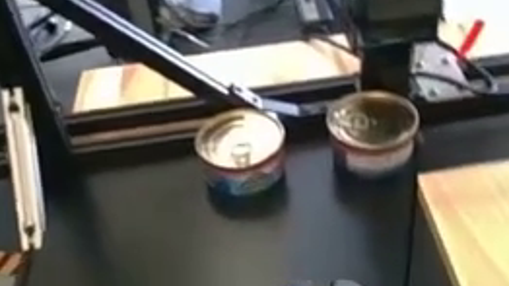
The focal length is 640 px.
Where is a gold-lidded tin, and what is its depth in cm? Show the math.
Pixel: (373, 115)
Edges: (331, 135), (416, 135)
Apparent size = 416 − 331 = 85 px
Real size ≈ 8.0 cm
Distance from the camera = focal length × real size ÷ apparent size = 640 × 8.0 ÷ 85 = 60.2 cm
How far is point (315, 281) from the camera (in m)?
0.537
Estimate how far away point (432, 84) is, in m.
0.662
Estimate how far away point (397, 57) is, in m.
0.634
